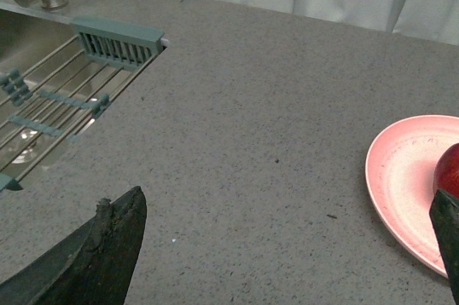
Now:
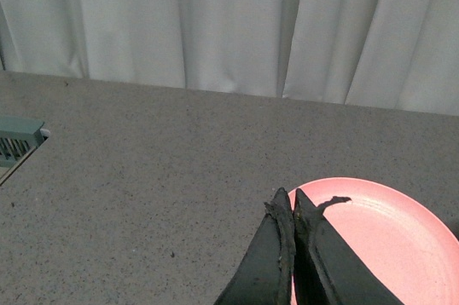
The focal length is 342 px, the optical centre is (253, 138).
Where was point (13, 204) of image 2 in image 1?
[142, 98]
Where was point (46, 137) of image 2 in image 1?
[165, 46]
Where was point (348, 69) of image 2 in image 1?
out of view
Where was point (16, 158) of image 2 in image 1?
[138, 63]
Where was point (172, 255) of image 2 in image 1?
[277, 161]
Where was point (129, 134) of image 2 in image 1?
[238, 51]
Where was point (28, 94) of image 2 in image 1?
[149, 6]
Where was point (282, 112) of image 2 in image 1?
[391, 47]
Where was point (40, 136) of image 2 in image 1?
[160, 45]
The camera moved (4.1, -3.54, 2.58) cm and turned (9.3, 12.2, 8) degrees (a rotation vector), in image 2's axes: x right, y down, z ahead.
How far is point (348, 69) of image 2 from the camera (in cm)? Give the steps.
Same point in image 1: out of view, so can't triangulate
Depth by eye ≈ 65.6 cm
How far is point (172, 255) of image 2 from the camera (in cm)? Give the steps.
Same point in image 1: (277, 161)
Lens distortion: small
Corrected for the turn = (277, 161) rotated by (-9.3, -12.2, -8) degrees = (211, 220)
Disparity in x = 211 - 172 = 39 px
Pixels from centre = 211 - 253 = -42 px
Depth = (focal length × move right - pixels from centre × move ahead) / disparity = (342 × 4.1 - (-42) × 2.58) / 39 = (1402.2 - (-108.36)) / 39 = 1510.56 / 39 = 38.7 cm
